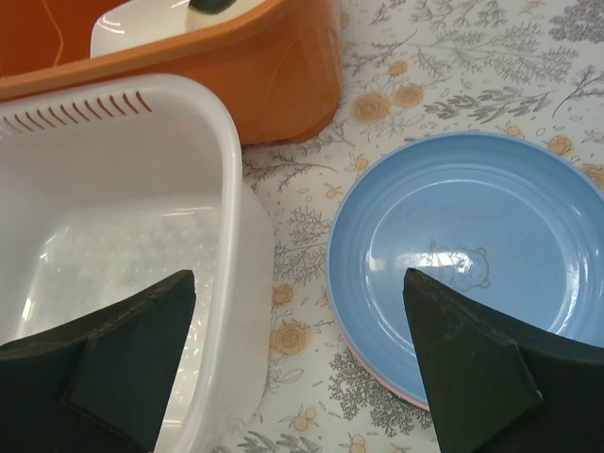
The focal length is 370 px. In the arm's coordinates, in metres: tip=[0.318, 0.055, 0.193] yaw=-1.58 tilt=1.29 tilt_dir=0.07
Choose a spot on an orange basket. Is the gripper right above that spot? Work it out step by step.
Orange basket: pixel (271, 61)
Where the gripper would land: (351, 327)
Gap right in the image: about -0.036 m
Gap up in the image: about 0.180 m
Image right, in the arm's axes = (cos(yaw), sin(yaw)) = (cos(-1.58), sin(-1.58)) = (-0.009, -1.000)
Image up, in the arm's axes = (-sin(yaw), cos(yaw)) = (1.000, -0.009)
Move = gap right * image right + gap up * image up = -0.036 * (-0.009, -1.000) + 0.180 * (1.000, -0.009) = (0.180, 0.034) m
Goal = tip + move = (0.318, 0.055) + (0.180, 0.034) = (0.498, 0.089) m
Distance to move = sqrt(0.180^2 + 0.034^2) = 0.183 m
Lined up (within 0.02 m)? 0.183 >= 0.02, so no
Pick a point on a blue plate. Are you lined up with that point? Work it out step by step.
Blue plate: pixel (487, 212)
Where the gripper would land: (351, 327)
Gap right in the image: about 0.106 m
Gap up in the image: about 0.083 m
Image right, in the arm's axes = (cos(yaw), sin(yaw)) = (cos(-1.58), sin(-1.58)) = (-0.009, -1.000)
Image up, in the arm's axes = (-sin(yaw), cos(yaw)) = (1.000, -0.009)
Move = gap right * image right + gap up * image up = 0.106 * (-0.009, -1.000) + 0.083 * (1.000, -0.009) = (0.082, -0.107) m
Goal = tip + move = (0.318, 0.055) + (0.082, -0.107) = (0.400, -0.052) m
Distance to move = sqrt(0.082^2 + (-0.107)^2) = 0.135 m
Lined up (within 0.02 m)? 0.135 >= 0.02, so no
